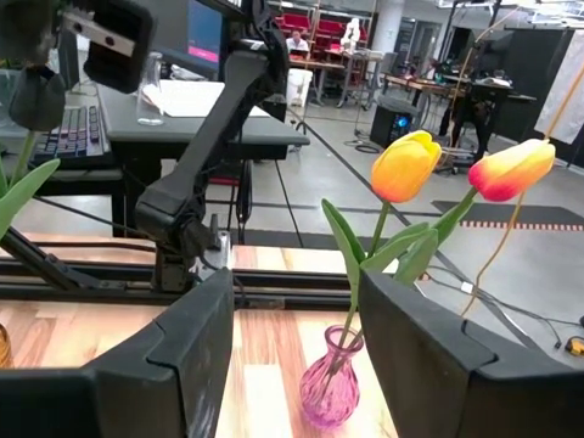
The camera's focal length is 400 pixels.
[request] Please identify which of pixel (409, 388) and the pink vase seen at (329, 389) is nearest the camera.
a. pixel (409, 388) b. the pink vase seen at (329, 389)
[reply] a. pixel (409, 388)
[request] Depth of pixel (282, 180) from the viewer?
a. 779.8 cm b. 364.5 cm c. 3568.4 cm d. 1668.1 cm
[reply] b. 364.5 cm
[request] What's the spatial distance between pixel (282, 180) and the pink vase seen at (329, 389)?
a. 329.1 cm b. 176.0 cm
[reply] a. 329.1 cm
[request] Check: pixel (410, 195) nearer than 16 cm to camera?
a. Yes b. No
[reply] b. No
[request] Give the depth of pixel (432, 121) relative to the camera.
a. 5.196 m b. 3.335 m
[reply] a. 5.196 m
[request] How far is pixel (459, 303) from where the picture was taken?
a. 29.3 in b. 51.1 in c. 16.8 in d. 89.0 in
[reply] d. 89.0 in
